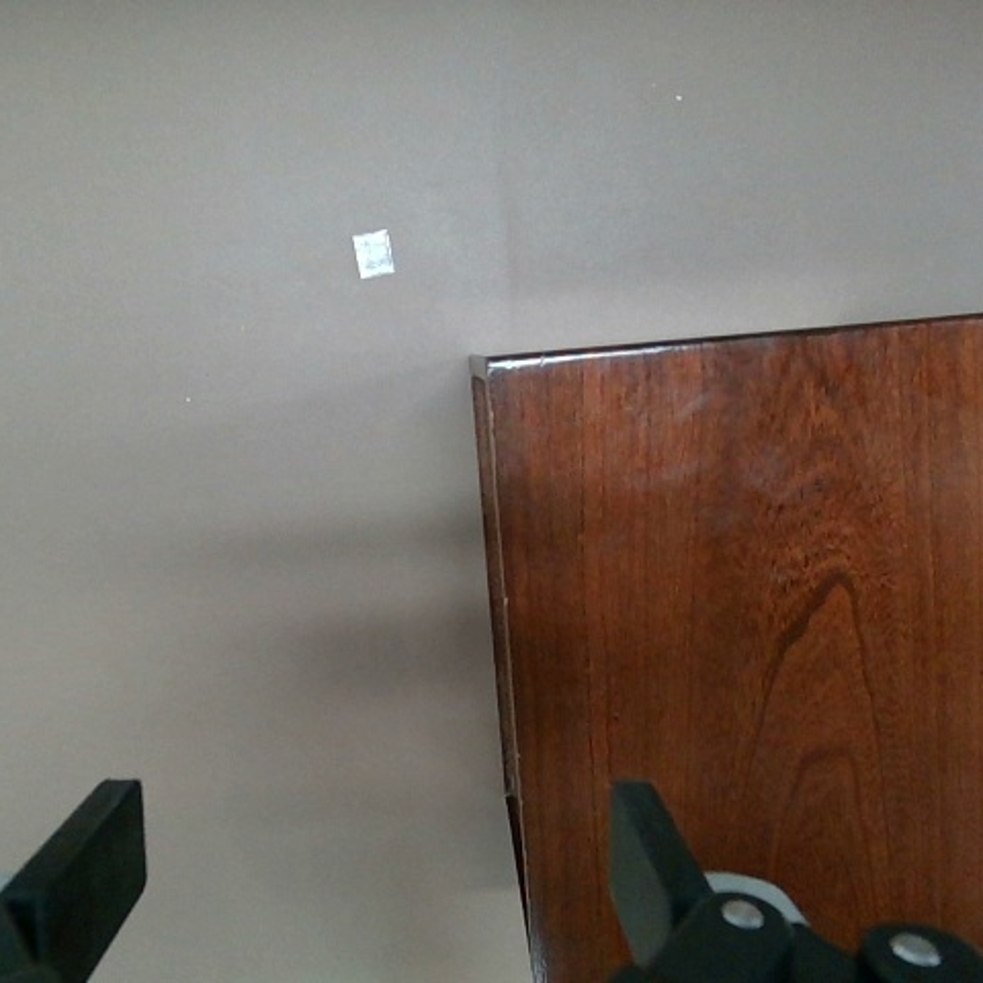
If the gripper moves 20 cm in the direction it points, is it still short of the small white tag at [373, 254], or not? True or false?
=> True.
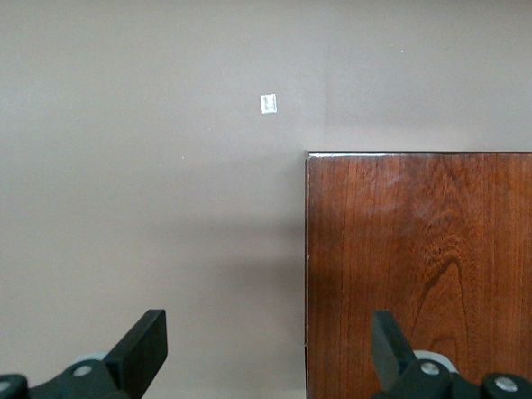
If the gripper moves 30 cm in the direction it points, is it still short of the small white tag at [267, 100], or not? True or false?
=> True.
